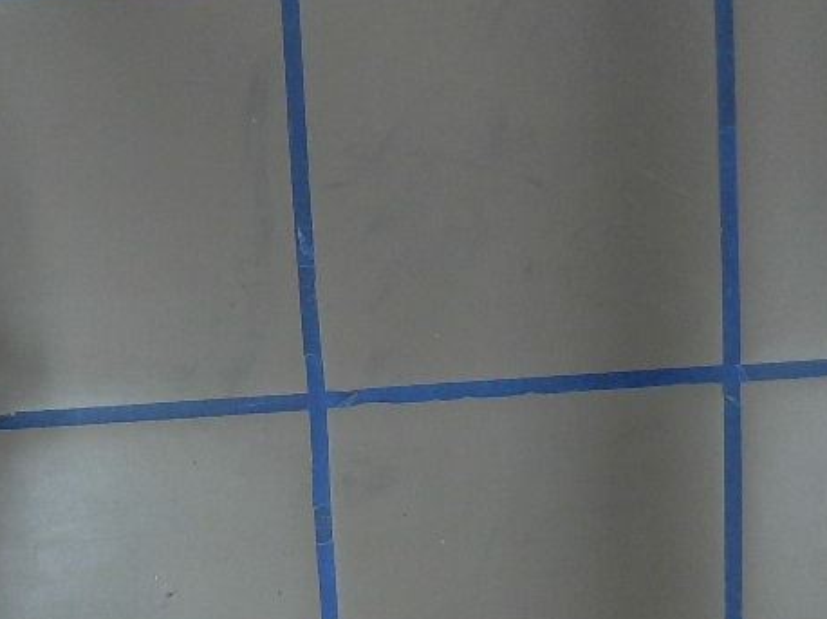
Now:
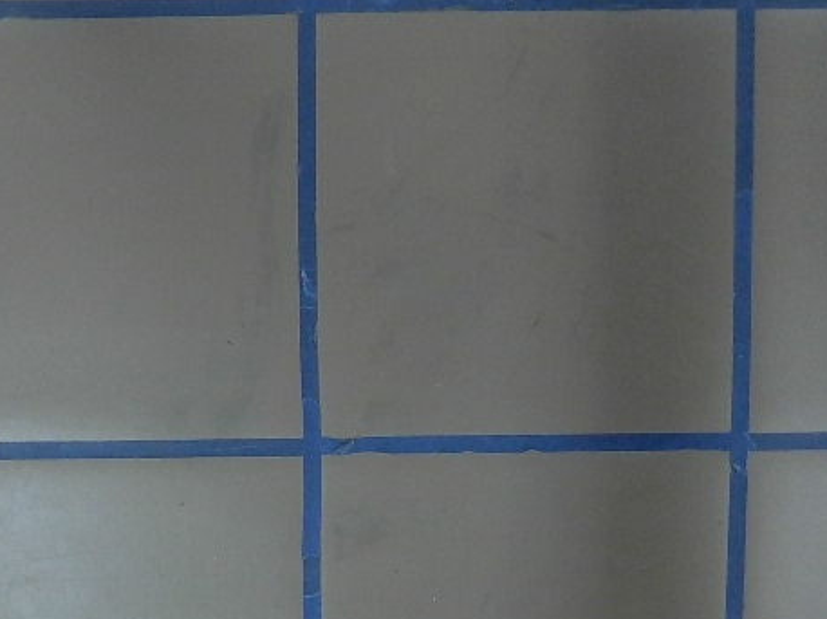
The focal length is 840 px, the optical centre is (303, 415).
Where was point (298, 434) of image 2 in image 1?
[303, 389]
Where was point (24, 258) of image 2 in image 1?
[28, 233]
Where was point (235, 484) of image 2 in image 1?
[245, 441]
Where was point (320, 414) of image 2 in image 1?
[323, 368]
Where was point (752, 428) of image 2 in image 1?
[744, 360]
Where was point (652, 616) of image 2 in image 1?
[653, 547]
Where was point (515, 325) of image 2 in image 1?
[508, 272]
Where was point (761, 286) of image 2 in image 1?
[748, 220]
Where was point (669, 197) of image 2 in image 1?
[654, 137]
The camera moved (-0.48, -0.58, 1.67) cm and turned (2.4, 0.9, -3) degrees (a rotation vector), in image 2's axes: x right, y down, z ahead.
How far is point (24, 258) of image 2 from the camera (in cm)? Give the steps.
Match in image 1: (28, 233)
Lens distortion: small
Without the rotation = (28, 233) rotated by (-2.4, -0.9, 3) degrees = (25, 254)
Shift in y = 254 − 258 = -4 px, too small to triangulate
Estimated depth ≈ 46.3 cm
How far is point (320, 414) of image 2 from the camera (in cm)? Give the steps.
Match in image 1: (323, 368)
Lens distortion: small
Without the rotation = (323, 368) rotated by (-2.4, -0.9, 3) degrees = (311, 404)
Shift in y = 404 − 414 = -10 px
Pixels from centre = 404 − 415 = -11 px
Depth = (focal length × move down − pixels from centre × move ahead) ÷ shift = (840 × (-0.58) − (-11) × 1.67) ÷ (-10) = (-487.2 − (-18.37)) ÷ (-10) = -468.83 ÷ (-10) = 46.9 cm
